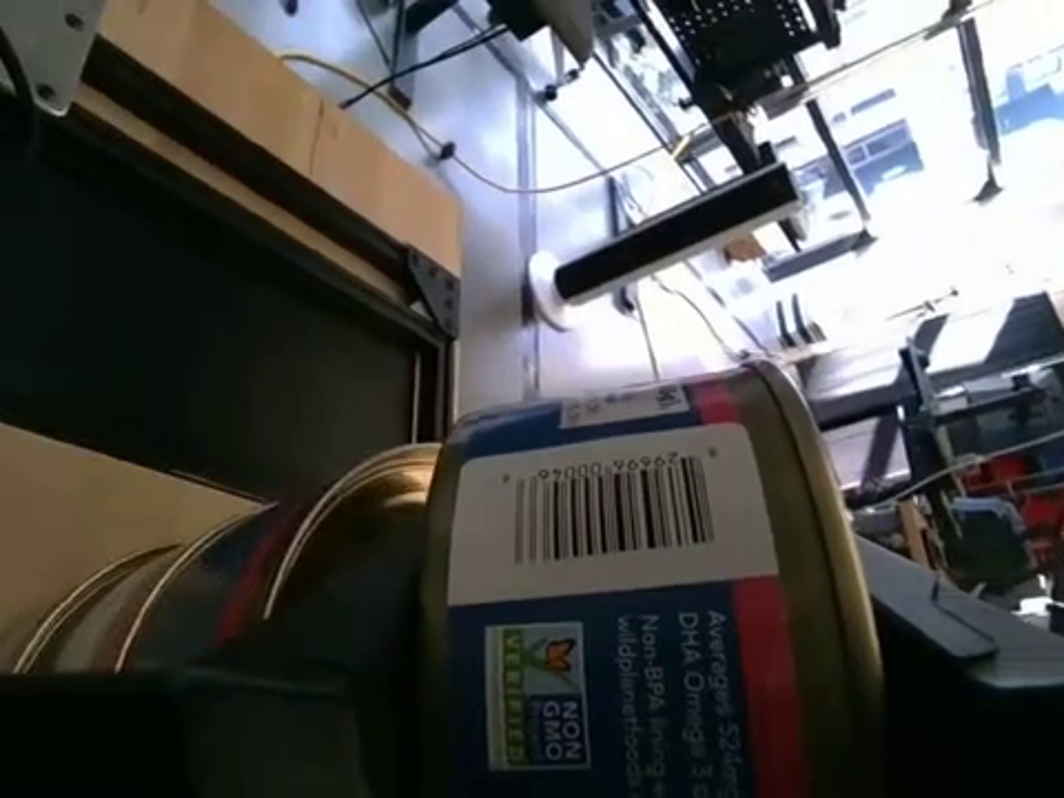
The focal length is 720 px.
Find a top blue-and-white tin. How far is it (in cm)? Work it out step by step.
Position in the image: (643, 579)
Opposite edges: (422, 579), (863, 579)
Size in pixels = 863 − 422 = 441 px
True size ≈ 4.4 cm
Distance = focal length × true size ÷ size in pixels = 720 × 4.4 ÷ 441 = 7.2 cm
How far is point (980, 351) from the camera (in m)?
4.413
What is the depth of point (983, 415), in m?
3.301
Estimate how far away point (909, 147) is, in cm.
443.4
